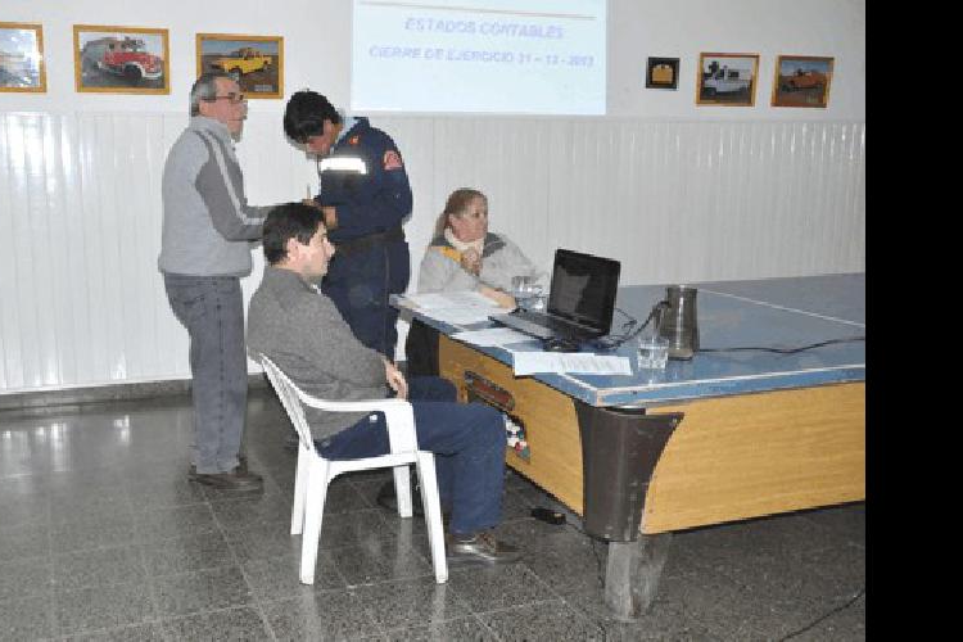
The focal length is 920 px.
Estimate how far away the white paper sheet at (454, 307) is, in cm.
335.5
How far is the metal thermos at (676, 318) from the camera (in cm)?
261.3
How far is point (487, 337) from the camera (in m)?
2.87
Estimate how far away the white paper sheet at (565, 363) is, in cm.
251.2
